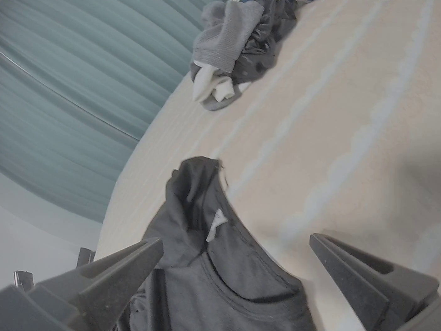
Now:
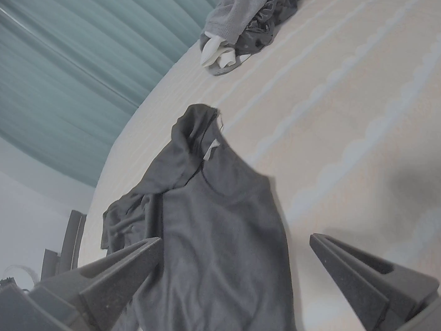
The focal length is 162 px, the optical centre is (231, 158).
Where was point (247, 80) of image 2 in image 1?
[252, 118]
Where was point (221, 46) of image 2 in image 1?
[214, 75]
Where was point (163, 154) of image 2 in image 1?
[158, 220]
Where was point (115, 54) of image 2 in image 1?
[111, 89]
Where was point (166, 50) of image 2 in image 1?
[161, 81]
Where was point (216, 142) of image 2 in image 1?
[221, 215]
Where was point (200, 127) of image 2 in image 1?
[199, 187]
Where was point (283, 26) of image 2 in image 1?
[285, 42]
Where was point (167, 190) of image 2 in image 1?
[169, 268]
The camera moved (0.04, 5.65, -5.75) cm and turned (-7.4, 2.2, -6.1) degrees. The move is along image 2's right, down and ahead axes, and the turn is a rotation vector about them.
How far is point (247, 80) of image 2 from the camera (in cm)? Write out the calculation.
In image 1: (252, 118)
Lens distortion: too large to triangulate
Depth by eye ≈ 26.3 cm
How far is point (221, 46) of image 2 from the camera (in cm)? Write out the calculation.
In image 1: (214, 75)
Lens distortion: too large to triangulate
Depth by eye ≈ 29.0 cm
